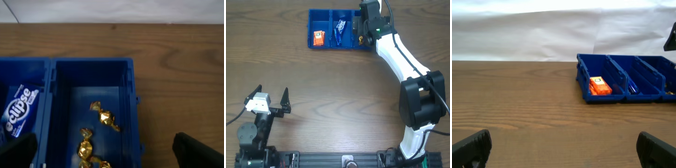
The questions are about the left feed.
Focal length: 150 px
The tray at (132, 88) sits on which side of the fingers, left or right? right
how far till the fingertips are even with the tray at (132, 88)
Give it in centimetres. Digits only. 7.7
